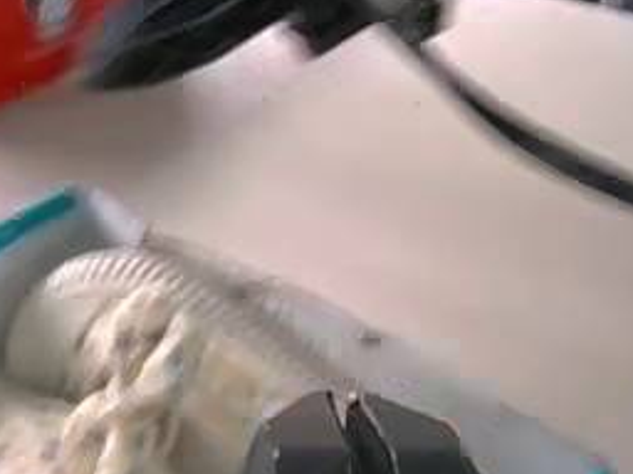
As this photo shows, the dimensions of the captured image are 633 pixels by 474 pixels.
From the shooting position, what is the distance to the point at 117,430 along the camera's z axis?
0.261 m

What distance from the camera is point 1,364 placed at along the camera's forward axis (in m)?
0.322

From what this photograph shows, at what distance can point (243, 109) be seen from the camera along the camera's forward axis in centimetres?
59.6

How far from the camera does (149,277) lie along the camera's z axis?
0.295 metres

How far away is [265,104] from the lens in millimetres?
600

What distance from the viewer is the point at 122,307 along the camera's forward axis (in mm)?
287

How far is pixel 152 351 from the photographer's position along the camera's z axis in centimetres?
27.6

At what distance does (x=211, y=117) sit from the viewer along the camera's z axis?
586 millimetres
